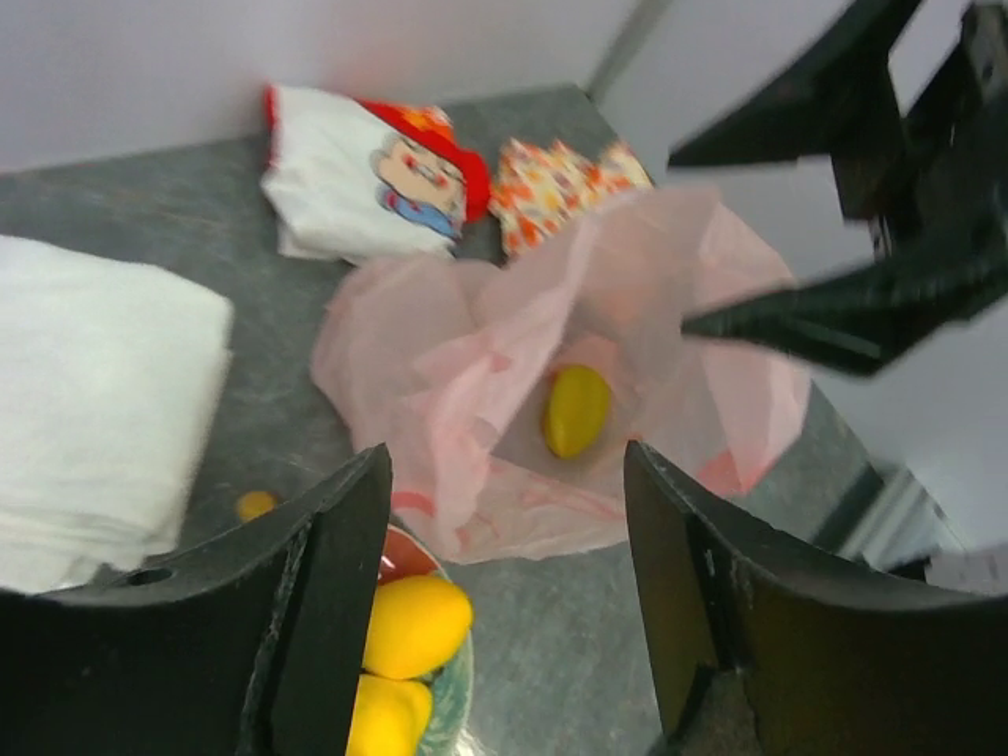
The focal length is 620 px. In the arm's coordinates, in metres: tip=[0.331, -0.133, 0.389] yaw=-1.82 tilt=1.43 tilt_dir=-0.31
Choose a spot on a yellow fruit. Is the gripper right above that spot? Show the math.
Yellow fruit: pixel (421, 615)
Where the gripper would land: (312, 653)
Offset right in the image: about 0.063 m
Offset up in the image: about 0.021 m
Image right, in the arm's axes = (cos(yaw), sin(yaw)) = (cos(-1.82), sin(-1.82)) = (-0.247, -0.969)
Image up, in the arm's axes = (-sin(yaw), cos(yaw)) = (0.969, -0.247)
Move = offset right * image right + offset up * image up = 0.063 * (-0.247, -0.969) + 0.021 * (0.969, -0.247) = (0.005, -0.066) m
Goal = tip + move = (0.331, -0.133) + (0.005, -0.066) = (0.336, -0.199) m
Distance to move = sqrt(0.005^2 + (-0.066)^2) = 0.066 m
Lined up (within 0.02 m)? 0.066 >= 0.02, so no
